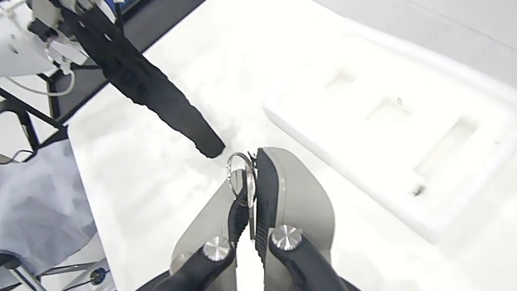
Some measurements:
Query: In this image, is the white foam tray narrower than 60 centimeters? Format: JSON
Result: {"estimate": true}
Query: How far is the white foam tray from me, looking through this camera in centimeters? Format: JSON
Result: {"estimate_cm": 36.9}
